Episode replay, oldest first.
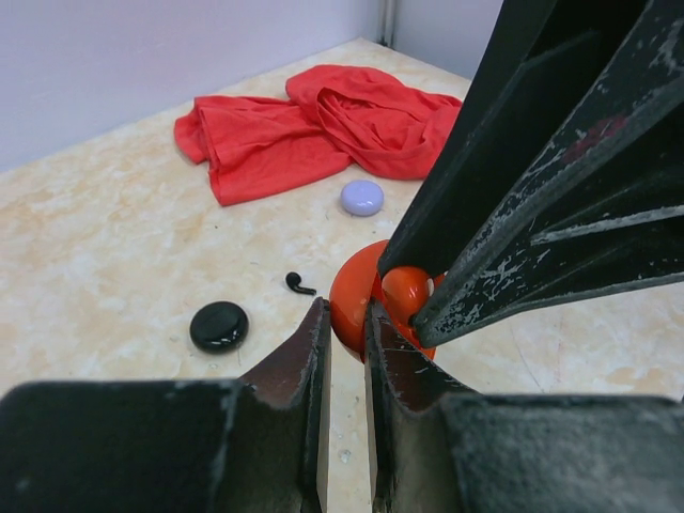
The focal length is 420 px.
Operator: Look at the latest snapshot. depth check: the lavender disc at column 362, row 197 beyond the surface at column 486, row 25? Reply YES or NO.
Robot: NO.
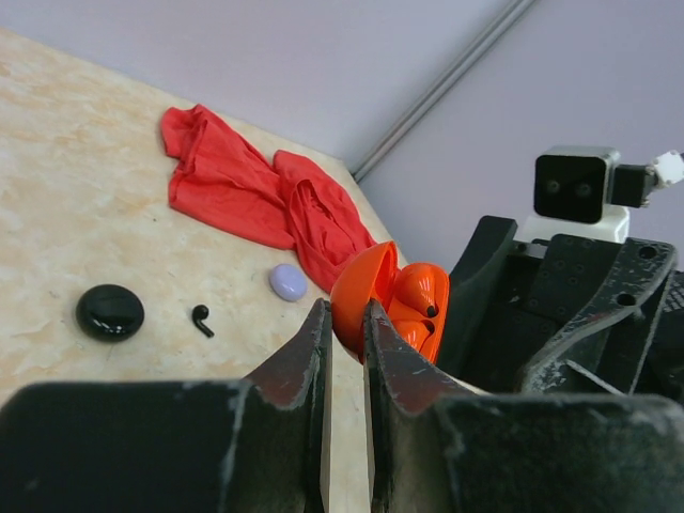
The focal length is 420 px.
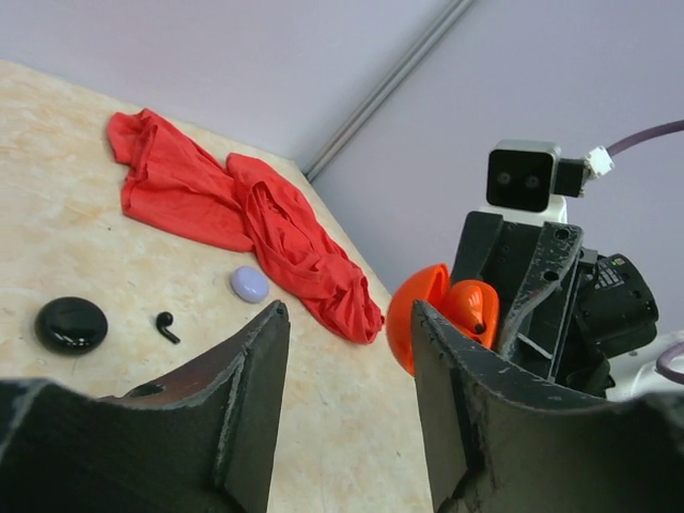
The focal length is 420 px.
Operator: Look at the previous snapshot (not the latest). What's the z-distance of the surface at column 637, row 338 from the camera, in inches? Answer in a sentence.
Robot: The surface at column 637, row 338 lies at roughly 7.5 in from the camera.
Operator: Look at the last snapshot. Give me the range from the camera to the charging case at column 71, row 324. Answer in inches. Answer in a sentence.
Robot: In camera coordinates, the charging case at column 71, row 324 has a depth of 12.2 in.
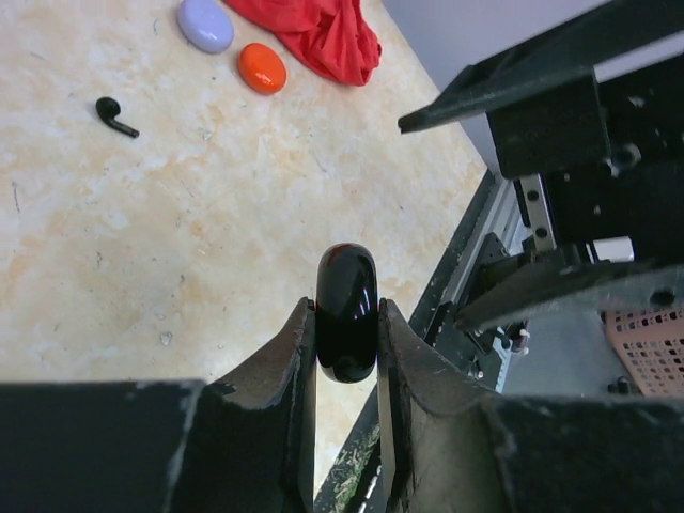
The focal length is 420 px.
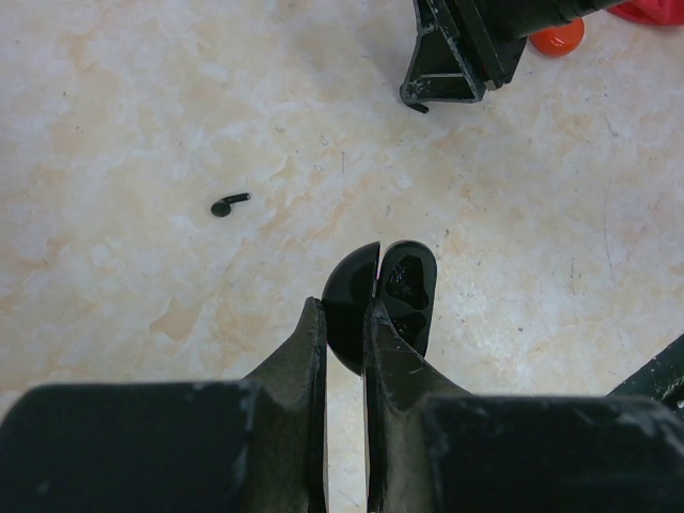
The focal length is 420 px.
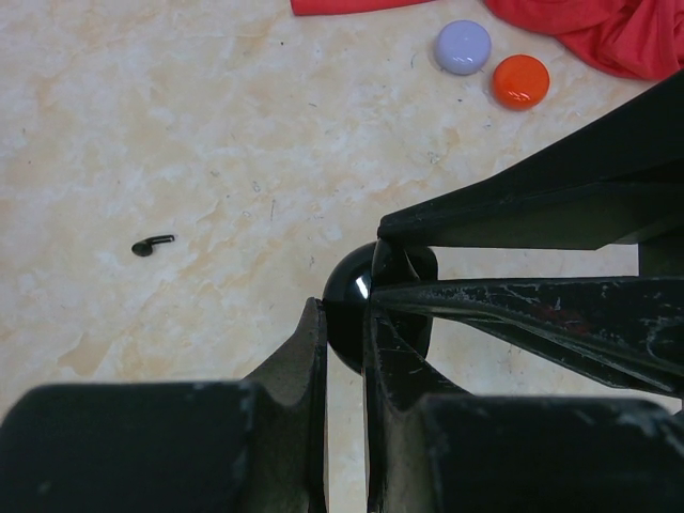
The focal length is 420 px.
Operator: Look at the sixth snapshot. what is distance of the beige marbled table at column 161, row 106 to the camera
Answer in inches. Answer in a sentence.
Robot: The beige marbled table at column 161, row 106 has a depth from the camera of 14.6 in.
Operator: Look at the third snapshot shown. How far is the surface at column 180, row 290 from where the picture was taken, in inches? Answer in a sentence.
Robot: Looking through the camera, the surface at column 180, row 290 is about 17.3 in away.
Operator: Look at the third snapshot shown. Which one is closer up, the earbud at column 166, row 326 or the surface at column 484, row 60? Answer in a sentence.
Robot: Comparing the earbud at column 166, row 326 with the surface at column 484, row 60, the nearer to the camera is the earbud at column 166, row 326.
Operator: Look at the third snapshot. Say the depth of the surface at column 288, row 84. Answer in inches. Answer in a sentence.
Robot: The range from the camera to the surface at column 288, row 84 is 30.4 in.
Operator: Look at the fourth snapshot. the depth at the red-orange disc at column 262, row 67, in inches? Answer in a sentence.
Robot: Relative to the camera, the red-orange disc at column 262, row 67 sits at a depth of 15.3 in.
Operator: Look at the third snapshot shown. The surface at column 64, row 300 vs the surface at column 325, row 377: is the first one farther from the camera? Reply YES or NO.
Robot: NO.
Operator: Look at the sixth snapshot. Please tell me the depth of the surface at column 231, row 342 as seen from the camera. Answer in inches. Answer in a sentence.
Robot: Along the camera's viewing axis, the surface at column 231, row 342 is 12.8 in out.
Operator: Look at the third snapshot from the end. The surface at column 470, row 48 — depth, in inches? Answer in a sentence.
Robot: The surface at column 470, row 48 lies at roughly 27.2 in from the camera.
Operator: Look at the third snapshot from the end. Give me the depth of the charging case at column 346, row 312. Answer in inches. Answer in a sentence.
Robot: The range from the camera to the charging case at column 346, row 312 is 5.1 in.
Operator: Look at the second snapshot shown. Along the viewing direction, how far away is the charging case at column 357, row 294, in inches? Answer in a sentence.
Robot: The charging case at column 357, row 294 appears at a camera distance of 5.5 in.
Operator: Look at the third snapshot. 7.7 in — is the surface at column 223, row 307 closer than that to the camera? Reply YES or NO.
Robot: NO.
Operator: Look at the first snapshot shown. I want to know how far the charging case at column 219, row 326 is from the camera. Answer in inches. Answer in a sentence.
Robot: The charging case at column 219, row 326 has a depth from the camera of 13.8 in.
